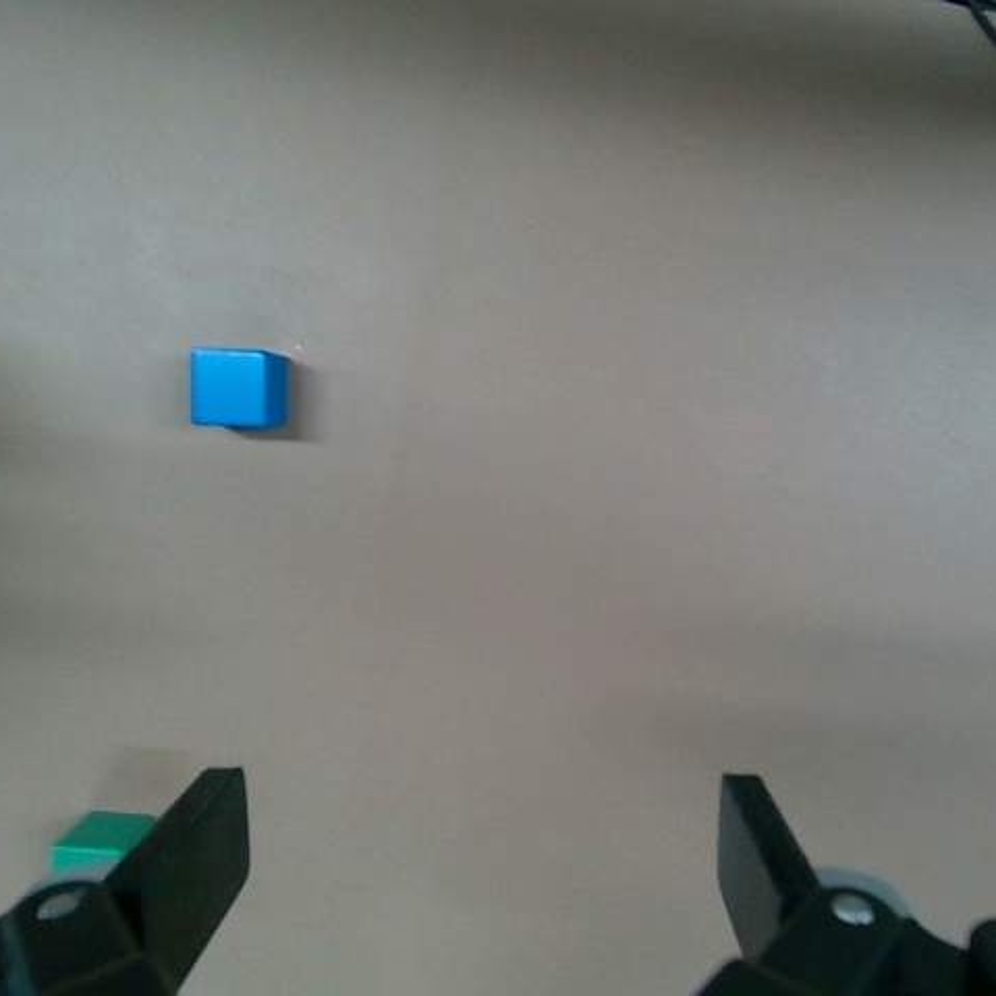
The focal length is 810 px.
1. How much is the width of the small matte blue cube near (237,384), in cm?
Close to 6.0 cm.
2. From where this photo was taken, how far away is the small matte blue cube near (237,384), in cm?
Somewhere near 52.0 cm.
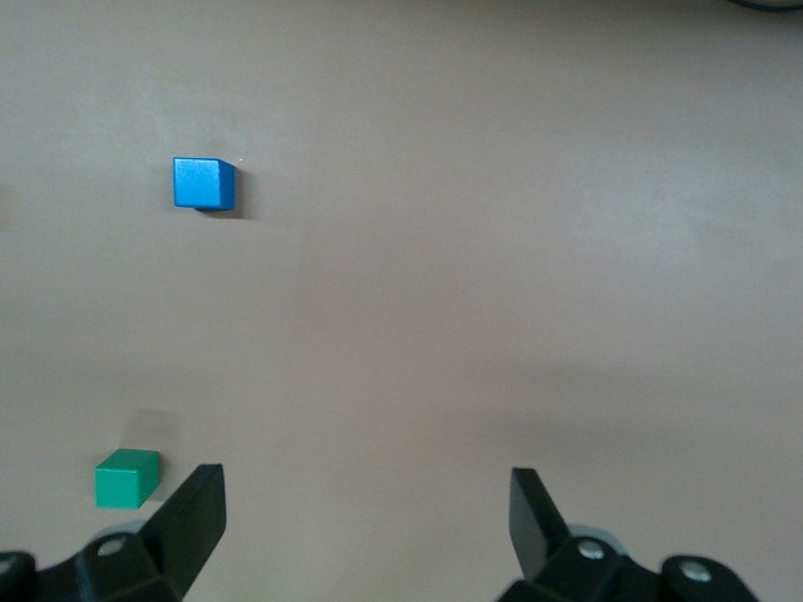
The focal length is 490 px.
3. From where this photo was taken, how far away is the green cube near (127,477), in cm?
Somewhere near 54.5 cm.
